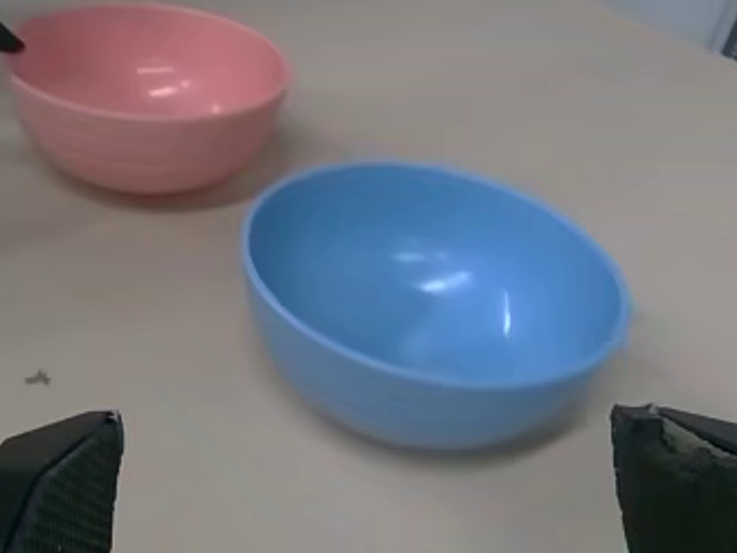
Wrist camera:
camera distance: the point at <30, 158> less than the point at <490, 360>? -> no
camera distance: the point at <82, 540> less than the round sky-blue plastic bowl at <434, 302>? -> yes
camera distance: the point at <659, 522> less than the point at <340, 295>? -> yes
